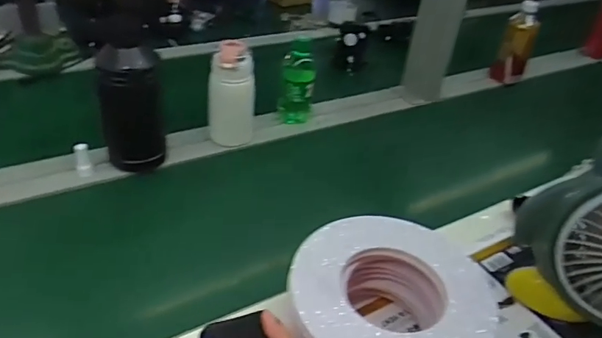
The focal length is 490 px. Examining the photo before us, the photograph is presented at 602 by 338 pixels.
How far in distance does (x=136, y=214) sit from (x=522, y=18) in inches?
39.03

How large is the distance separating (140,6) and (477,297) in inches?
42.75

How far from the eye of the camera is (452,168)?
2.852 feet

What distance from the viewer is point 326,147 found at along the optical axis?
0.963 metres

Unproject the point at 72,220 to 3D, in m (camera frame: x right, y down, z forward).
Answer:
(-0.462, 0.105, 0.999)

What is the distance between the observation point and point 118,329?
1.011 metres

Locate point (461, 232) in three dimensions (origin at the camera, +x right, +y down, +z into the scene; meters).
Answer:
(0.257, 0.102, 0.789)

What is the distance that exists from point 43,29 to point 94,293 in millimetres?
555

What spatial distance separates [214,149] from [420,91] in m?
0.516

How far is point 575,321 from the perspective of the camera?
58.8 centimetres

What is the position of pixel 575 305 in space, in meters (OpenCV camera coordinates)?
(0.326, 0.162, 0.586)

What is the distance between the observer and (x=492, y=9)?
1700mm

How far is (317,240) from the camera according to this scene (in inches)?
20.49

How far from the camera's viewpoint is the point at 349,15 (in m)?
1.473

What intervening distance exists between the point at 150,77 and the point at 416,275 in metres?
0.439

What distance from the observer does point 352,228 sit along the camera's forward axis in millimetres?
555

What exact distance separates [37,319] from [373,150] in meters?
0.744

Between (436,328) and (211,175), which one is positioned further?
(211,175)

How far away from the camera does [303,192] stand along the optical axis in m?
0.967

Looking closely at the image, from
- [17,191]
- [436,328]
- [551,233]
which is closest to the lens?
[436,328]

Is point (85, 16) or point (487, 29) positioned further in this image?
point (487, 29)

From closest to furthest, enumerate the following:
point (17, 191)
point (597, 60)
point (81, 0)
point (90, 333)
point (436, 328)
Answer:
1. point (436, 328)
2. point (17, 191)
3. point (90, 333)
4. point (81, 0)
5. point (597, 60)

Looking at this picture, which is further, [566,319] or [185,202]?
[185,202]
